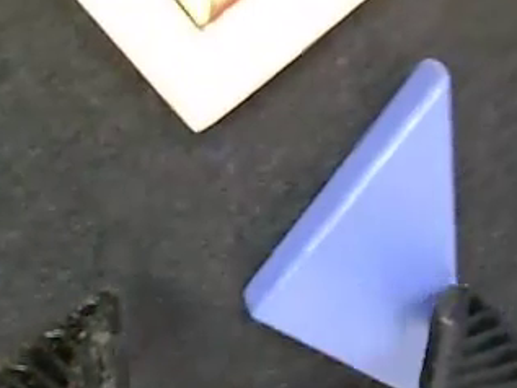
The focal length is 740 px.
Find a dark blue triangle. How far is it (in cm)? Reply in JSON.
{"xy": [354, 277], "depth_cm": 13.0}
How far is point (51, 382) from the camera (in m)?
0.104
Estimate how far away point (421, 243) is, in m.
0.129
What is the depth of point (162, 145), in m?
0.120
